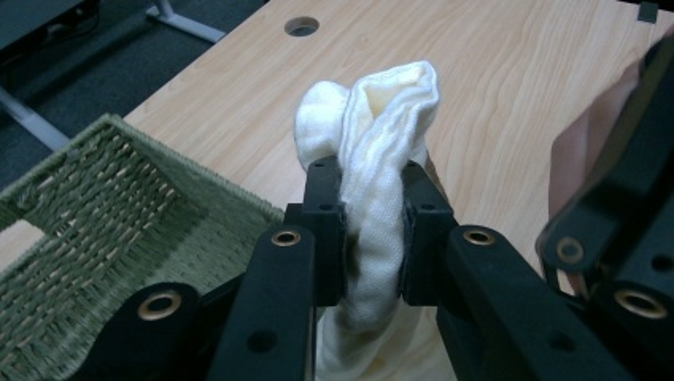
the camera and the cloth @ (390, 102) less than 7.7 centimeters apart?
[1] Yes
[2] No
[2]

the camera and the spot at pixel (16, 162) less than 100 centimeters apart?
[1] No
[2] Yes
[1]

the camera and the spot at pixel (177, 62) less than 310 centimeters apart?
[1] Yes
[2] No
[1]

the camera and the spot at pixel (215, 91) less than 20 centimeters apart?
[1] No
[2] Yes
[1]

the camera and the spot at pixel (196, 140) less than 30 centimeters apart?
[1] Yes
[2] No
[2]

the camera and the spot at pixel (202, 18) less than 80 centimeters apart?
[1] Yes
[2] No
[2]

